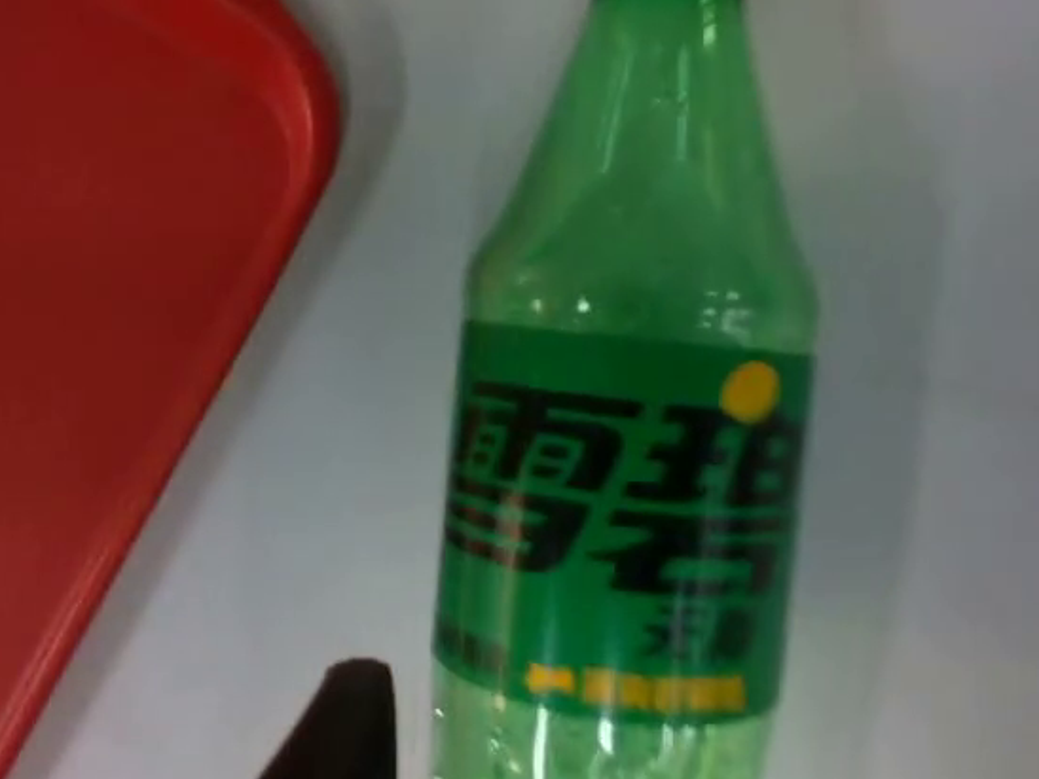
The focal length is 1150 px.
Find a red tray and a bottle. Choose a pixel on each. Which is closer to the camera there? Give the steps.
Red tray: at (90, 120), depth ≈ 25.2 cm
Bottle: at (641, 332), depth ≈ 17.8 cm
Depths: 17.8 < 25.2
Closer: bottle
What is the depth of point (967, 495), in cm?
22.3
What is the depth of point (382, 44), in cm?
24.3
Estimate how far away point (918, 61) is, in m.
0.223
